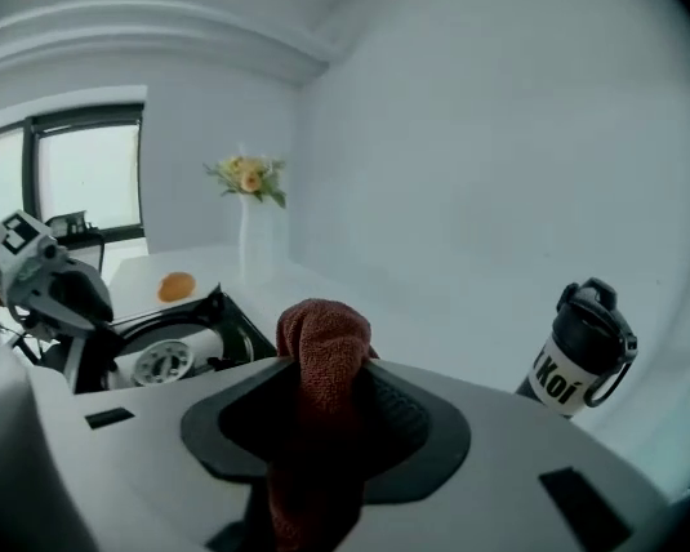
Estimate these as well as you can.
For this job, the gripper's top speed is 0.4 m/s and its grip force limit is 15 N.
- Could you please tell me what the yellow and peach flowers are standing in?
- A tall white vase
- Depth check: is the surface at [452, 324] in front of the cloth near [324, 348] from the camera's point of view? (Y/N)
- N.
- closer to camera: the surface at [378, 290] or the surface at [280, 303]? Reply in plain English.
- It's the surface at [280, 303].
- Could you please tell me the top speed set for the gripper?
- 0.4 m/s
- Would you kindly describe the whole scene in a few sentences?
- The view looks past a pale gripper body with dark parts into a room with plain white walls and a dark-framed window on the left. A white surface holds a flower vase and a round orange item, with a dark device in front of it and another robotic-looking gripper at the far left. A black and white bottle with lettering stands on the right.
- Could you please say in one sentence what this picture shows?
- A wrist or gripper camera view shows a reddish-brown cloth held in front of the camera, with a white room, a vase of flowers and a bottle beyond it.
